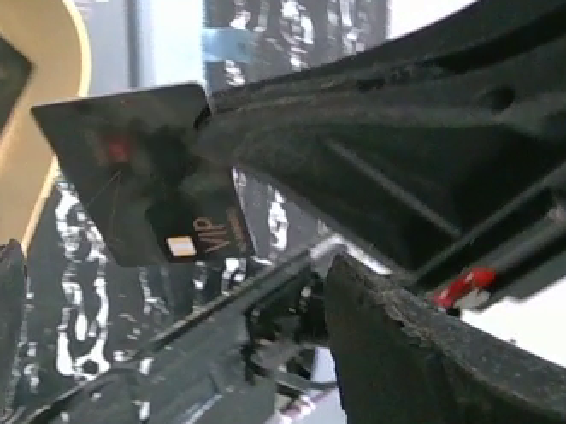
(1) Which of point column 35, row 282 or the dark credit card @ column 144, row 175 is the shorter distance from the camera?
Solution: Looks like the dark credit card @ column 144, row 175.
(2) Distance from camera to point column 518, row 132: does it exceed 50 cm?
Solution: no
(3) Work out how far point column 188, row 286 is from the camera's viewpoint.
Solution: Around 46.4 cm.
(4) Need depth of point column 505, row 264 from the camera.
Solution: 20.6 cm from the camera.
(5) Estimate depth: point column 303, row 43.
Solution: Somewhere near 57.8 cm.
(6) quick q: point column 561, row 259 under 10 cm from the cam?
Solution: no
